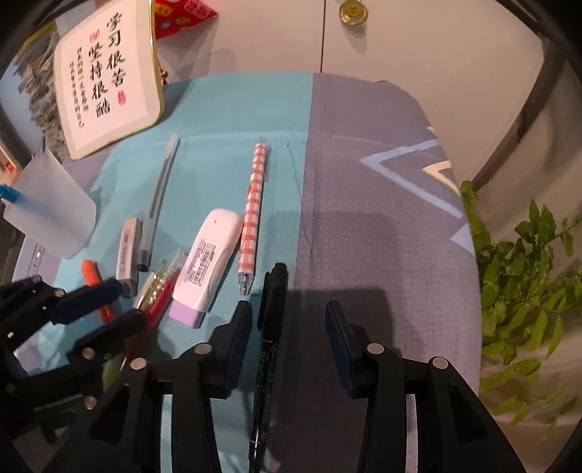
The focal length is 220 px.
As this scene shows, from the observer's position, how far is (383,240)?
15.2cm

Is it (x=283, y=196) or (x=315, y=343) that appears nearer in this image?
(x=315, y=343)

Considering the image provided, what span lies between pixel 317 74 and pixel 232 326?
357 millimetres

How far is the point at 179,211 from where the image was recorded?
0.540 feet

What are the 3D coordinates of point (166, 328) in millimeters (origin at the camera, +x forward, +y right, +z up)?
(127, -82, -53)

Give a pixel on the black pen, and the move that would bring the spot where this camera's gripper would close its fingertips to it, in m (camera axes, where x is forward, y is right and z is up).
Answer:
(267,349), offset (-0.012, -0.013, -0.021)

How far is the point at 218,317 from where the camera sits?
0.13 meters

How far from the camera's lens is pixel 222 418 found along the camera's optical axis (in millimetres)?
103

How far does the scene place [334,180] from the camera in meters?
0.17

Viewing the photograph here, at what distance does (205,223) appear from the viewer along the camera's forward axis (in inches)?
5.45

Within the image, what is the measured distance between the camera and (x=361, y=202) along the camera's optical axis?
6.48 inches

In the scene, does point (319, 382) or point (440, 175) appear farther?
point (440, 175)

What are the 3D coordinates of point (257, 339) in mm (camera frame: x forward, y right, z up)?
(126, -19, -54)

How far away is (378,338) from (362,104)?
0.26m

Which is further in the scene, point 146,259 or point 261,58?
point 261,58

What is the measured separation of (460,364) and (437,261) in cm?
8.2

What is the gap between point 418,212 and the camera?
161 millimetres

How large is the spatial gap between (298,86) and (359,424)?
0.36 meters
